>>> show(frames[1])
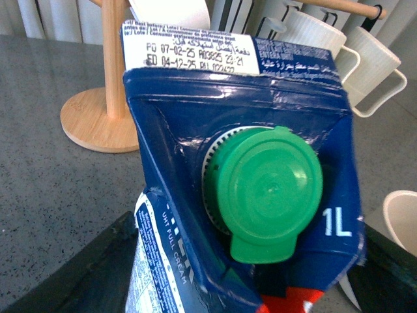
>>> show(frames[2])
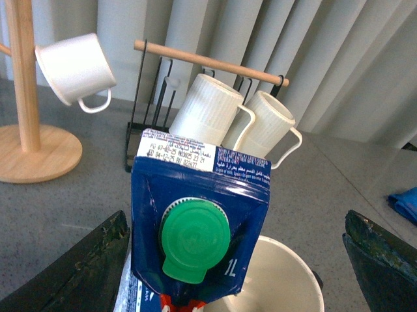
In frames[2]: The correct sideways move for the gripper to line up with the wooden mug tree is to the left.
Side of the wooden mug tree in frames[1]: left.
